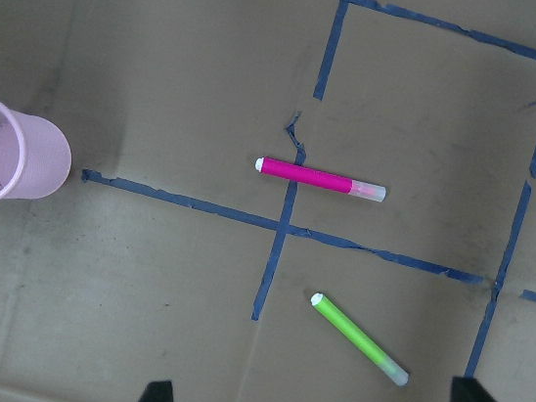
Would it be wrong to say the gripper is to the right of the pink cup at (7,140) in the wrist camera image? no
Which side edge of the image does the pink cup at (7,140) fail to be nearer to than the pink pen at (268,166), left or right? right
